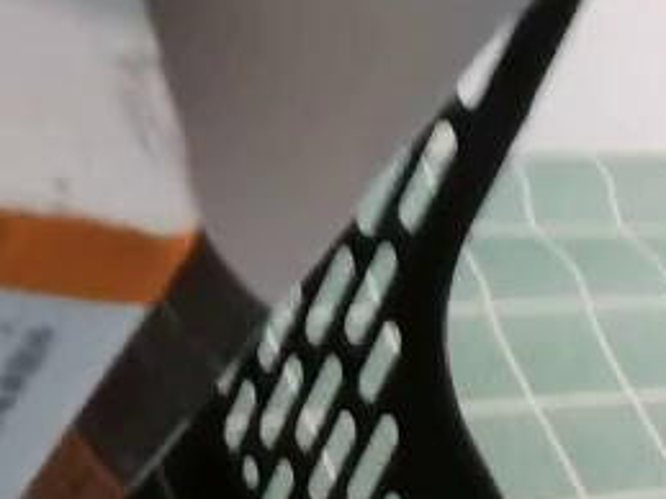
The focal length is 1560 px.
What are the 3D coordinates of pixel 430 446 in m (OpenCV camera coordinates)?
(0.022, 0.044, 0.348)

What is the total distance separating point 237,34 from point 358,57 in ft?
0.035

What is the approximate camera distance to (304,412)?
15.00 inches

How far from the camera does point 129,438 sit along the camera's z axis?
13.9 cm

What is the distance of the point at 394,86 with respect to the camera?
0.113 meters

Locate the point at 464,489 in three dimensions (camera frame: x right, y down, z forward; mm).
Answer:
(29, 52, 340)

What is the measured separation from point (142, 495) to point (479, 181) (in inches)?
3.89

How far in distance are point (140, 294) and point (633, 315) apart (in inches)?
18.59

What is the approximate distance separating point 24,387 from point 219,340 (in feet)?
0.102

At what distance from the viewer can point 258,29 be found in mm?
118

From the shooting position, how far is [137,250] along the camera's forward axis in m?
0.092

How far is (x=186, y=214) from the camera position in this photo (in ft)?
0.307

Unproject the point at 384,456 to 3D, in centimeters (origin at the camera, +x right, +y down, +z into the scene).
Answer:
(1.2, 4.8, 36.1)

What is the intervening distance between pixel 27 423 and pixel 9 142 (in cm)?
2.3

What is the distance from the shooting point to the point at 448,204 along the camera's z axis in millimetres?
341

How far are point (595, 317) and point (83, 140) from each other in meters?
0.461

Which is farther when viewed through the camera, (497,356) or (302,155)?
(497,356)

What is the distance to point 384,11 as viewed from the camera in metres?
0.112

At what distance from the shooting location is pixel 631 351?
21.22 inches
